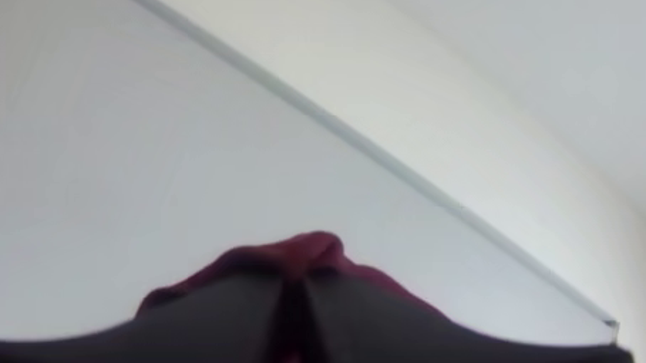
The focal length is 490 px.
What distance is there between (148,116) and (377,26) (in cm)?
58.2

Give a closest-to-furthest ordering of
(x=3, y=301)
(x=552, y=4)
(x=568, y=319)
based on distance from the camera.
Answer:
(x=3, y=301) < (x=552, y=4) < (x=568, y=319)

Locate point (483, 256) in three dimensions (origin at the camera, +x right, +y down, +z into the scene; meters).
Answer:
(0.367, 0.176, 1.077)

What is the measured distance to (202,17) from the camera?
37.72 inches

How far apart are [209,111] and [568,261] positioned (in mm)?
971

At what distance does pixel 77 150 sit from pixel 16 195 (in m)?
0.139

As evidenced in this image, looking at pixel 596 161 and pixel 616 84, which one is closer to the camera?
pixel 616 84

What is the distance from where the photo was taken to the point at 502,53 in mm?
1120

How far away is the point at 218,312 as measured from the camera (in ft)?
0.226

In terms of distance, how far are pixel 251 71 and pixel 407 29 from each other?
0.434 m

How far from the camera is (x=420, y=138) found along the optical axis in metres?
1.081

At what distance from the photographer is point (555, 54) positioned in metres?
1.058

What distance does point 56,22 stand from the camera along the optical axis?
83.2 cm

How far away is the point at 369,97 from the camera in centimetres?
105.9

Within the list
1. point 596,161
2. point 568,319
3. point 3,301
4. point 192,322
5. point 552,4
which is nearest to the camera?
point 192,322

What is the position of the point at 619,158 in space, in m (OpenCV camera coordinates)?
(0.848, -0.049, 1.218)

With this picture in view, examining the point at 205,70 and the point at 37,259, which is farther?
the point at 205,70

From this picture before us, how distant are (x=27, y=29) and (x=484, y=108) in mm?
1067

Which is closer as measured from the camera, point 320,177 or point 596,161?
point 320,177

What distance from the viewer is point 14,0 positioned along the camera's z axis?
31.65 inches

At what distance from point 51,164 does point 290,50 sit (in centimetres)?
54.0

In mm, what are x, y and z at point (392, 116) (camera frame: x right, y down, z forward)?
(153, -143, 1068)

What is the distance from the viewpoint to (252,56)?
3.208 feet
